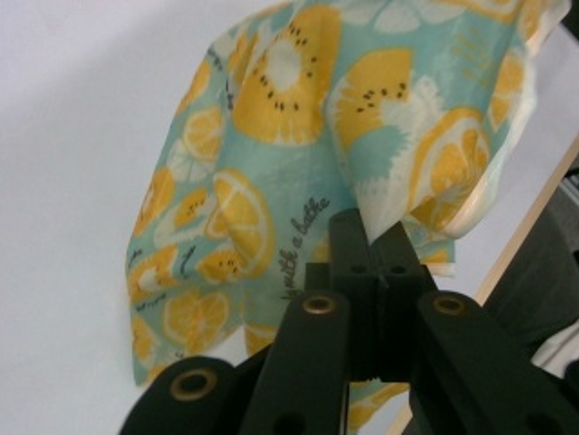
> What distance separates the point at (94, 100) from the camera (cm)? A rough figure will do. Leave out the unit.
33
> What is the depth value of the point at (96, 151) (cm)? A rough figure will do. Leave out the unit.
32
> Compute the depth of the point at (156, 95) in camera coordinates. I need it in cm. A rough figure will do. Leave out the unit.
35
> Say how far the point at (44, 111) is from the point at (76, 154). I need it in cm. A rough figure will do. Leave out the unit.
4
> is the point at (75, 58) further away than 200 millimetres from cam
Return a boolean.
true
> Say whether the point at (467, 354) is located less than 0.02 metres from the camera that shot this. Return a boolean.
false
